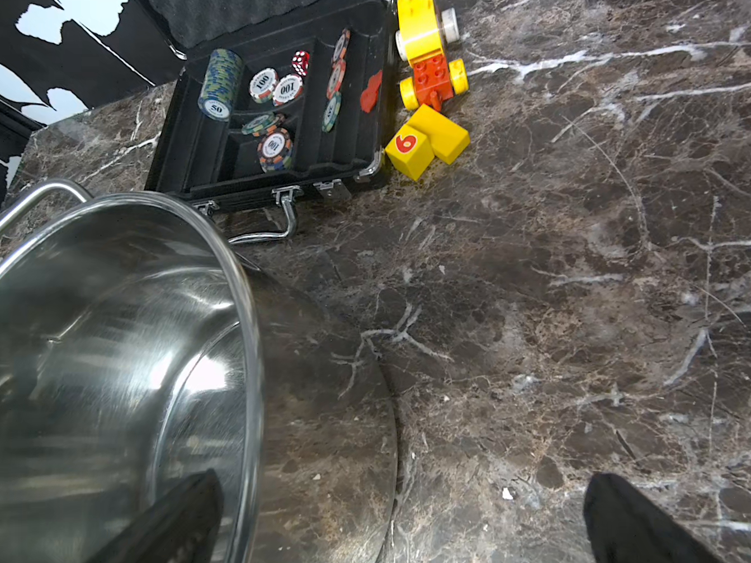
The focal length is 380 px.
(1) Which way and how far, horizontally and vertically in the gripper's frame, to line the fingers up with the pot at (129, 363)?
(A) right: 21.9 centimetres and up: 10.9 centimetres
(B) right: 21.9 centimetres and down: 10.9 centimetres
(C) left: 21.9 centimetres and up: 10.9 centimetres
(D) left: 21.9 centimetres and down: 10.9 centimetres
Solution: D
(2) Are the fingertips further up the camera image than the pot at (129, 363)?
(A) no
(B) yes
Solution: A
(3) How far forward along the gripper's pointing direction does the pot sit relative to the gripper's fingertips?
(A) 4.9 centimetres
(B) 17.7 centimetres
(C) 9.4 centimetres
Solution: B
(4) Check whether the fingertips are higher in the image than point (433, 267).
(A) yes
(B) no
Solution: B
